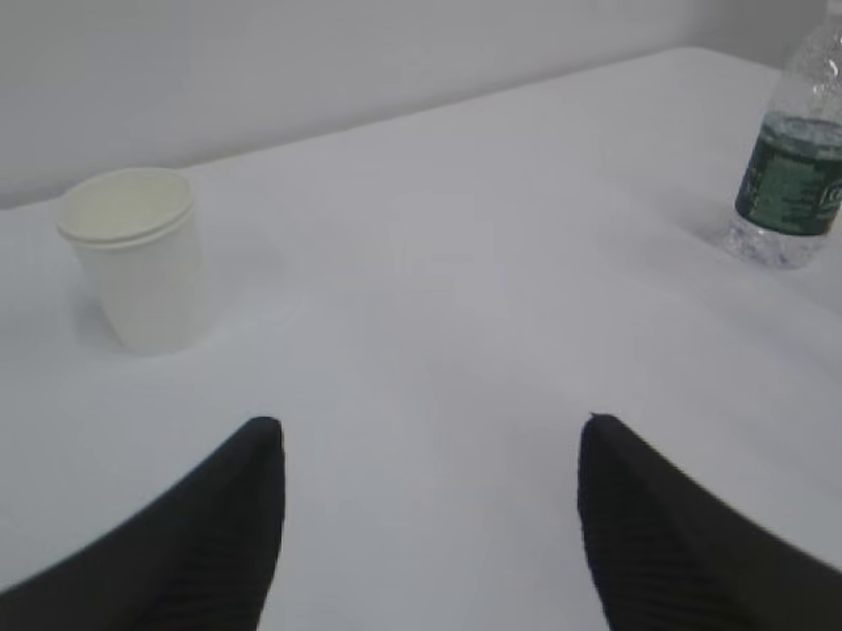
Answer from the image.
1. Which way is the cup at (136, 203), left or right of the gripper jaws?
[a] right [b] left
[b]
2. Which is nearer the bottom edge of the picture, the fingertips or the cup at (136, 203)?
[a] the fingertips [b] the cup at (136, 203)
[a]
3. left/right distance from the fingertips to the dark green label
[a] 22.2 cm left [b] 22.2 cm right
[b]
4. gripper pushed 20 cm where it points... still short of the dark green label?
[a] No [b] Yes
[b]
